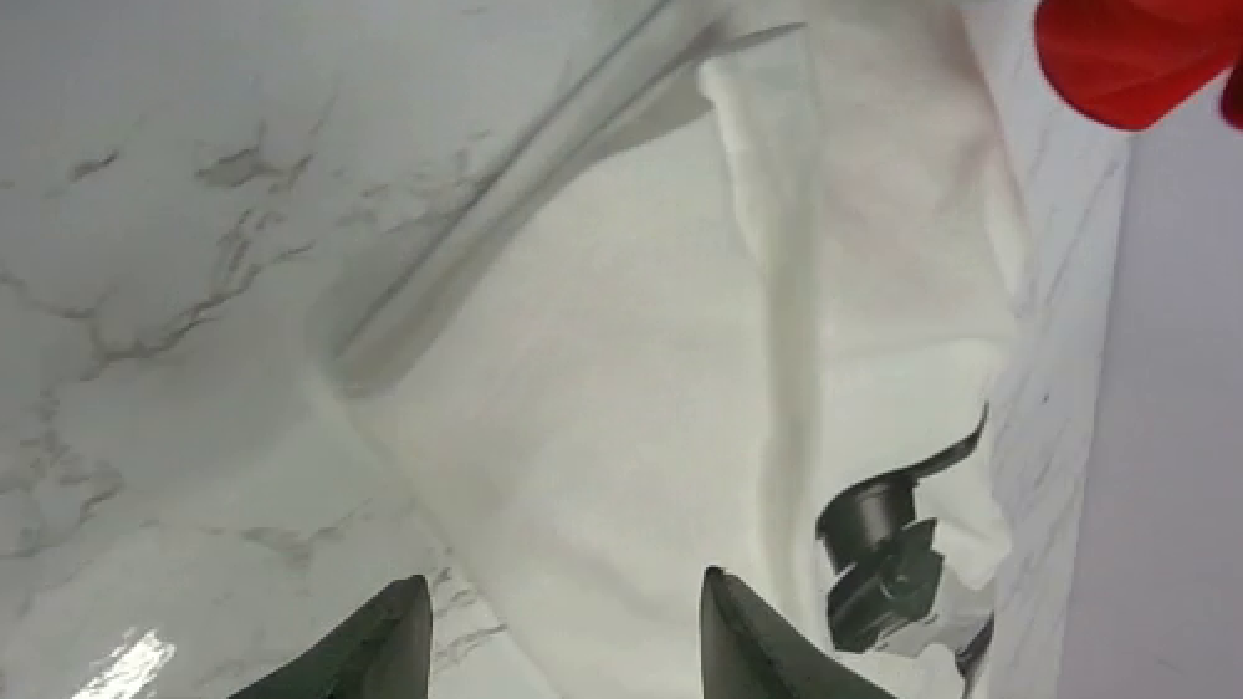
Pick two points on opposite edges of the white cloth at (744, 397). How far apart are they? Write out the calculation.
Actual size ~ 19.5 cm
Opposite edges: (527, 651), (991, 109)
Size in pixels = sqrt((991 - 527)**2 + (651 - 109)**2) = 713 px
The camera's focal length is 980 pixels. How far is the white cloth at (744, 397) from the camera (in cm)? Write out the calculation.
Distance = focal length * actual size / size in pixels = 980 * 19.5 / 713 = 26.8 cm
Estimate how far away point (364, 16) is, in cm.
15.4
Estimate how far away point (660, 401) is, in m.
0.251
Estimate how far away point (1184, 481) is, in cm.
63.3
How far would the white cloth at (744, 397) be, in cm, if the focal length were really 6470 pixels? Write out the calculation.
Distance = focal length * actual size / size in pixels = 6470 * 19.5 / 713 = 176.9 cm
